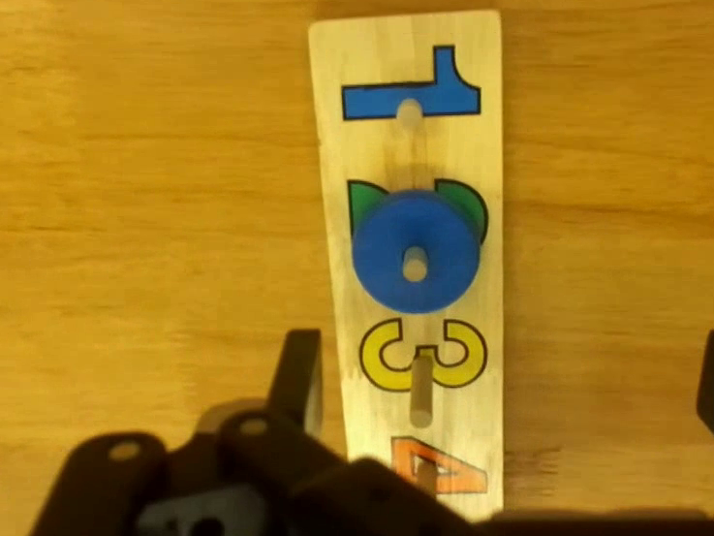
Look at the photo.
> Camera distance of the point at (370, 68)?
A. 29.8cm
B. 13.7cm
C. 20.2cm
C
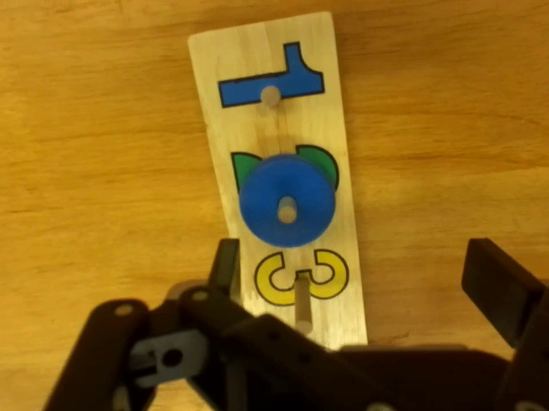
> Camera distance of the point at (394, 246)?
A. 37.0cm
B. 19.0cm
B
